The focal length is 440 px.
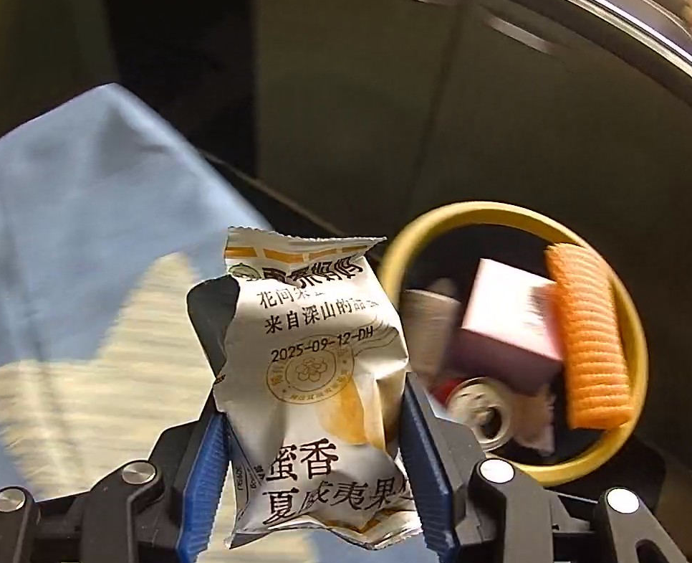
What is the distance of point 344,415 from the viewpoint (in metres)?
0.098

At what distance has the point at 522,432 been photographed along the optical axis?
0.976 ft

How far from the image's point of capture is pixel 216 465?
3.48 inches

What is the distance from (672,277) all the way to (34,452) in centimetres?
81.9

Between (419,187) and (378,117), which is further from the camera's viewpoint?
(419,187)

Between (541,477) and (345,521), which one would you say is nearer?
(345,521)

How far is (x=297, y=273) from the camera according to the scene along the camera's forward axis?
0.112 m

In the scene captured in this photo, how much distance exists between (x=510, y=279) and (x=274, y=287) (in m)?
0.270

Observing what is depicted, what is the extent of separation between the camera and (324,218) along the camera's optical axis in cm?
108.2

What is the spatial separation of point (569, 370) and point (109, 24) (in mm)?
1387

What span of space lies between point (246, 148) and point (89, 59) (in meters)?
0.787

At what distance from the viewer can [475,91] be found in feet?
2.003

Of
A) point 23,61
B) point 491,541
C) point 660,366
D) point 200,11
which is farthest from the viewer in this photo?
point 23,61

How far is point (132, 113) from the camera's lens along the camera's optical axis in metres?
0.289

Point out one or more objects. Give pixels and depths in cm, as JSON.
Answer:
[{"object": "bin", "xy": [632, 325], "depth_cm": 29.8}, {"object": "snack wrapper", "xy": [317, 383], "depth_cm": 9.9}]

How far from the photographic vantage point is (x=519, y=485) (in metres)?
0.072

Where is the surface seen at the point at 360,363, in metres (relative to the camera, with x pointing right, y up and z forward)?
(0.004, -0.019, 0.103)

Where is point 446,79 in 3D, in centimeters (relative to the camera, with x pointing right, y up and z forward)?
(16.1, 31.2, 62.5)
